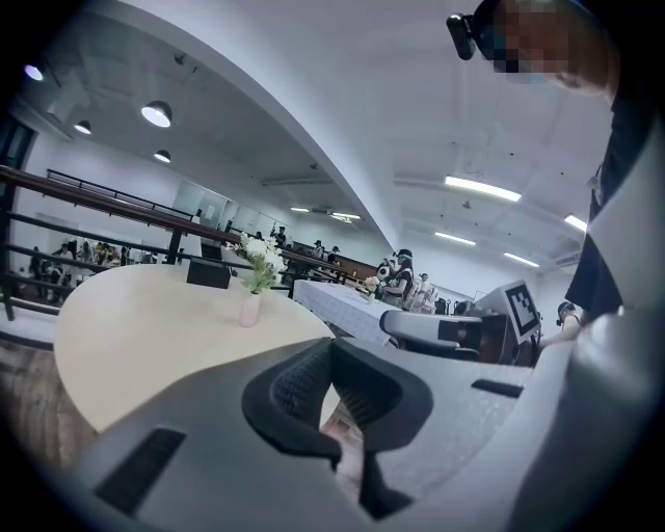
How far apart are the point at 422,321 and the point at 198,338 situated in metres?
0.507

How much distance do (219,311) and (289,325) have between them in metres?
0.281

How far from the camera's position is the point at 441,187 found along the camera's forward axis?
287.9 cm

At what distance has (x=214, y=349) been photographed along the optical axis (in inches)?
12.60

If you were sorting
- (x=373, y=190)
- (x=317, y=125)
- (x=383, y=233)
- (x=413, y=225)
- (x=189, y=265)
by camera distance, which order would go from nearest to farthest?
1. (x=189, y=265)
2. (x=317, y=125)
3. (x=373, y=190)
4. (x=383, y=233)
5. (x=413, y=225)

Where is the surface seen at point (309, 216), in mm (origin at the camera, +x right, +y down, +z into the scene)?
(-894, -1854, 5921)

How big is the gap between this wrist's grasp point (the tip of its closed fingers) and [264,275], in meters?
0.469

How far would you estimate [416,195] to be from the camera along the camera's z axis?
3661mm

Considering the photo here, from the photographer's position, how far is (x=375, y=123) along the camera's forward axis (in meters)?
2.019

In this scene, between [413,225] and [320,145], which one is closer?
[320,145]

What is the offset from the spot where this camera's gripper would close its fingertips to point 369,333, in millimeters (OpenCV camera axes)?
(299, 515, 1101)

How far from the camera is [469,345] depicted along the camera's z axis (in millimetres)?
120

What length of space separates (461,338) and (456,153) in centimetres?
345.6

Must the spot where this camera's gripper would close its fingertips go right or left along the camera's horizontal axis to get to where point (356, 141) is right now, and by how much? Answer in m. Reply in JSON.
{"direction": "right", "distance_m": 0.349}

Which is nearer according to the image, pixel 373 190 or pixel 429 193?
pixel 373 190

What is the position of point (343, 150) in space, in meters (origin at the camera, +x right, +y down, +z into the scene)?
(0.143, -1.447, 1.728)

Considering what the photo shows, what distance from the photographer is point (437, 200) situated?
343.8 centimetres

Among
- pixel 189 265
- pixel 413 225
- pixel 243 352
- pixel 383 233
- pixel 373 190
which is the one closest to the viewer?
pixel 243 352

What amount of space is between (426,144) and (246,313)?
11.341 ft

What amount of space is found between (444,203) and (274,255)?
4.547 m

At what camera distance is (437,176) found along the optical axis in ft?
9.126

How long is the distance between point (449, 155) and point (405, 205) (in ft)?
7.175

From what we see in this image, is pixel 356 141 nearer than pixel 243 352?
No

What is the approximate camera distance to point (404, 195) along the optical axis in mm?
3853

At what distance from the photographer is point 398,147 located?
8.096 ft

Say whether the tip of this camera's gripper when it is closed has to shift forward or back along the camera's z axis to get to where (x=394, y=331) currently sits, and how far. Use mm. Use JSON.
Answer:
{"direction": "forward", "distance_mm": 33}

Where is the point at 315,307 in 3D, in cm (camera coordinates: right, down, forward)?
(-16.3, 41.8, 148.6)
